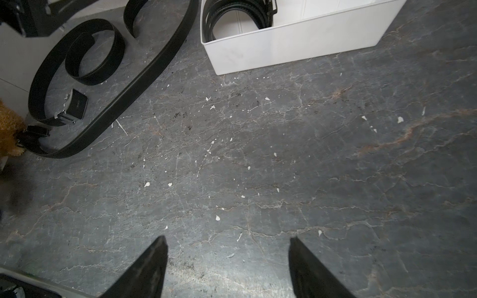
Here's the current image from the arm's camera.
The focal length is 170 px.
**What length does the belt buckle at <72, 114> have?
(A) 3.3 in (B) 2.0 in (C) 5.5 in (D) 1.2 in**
A

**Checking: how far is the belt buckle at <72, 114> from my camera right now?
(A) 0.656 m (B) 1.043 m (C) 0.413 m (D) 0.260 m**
C

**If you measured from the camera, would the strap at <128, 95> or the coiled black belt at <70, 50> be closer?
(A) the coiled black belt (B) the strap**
B

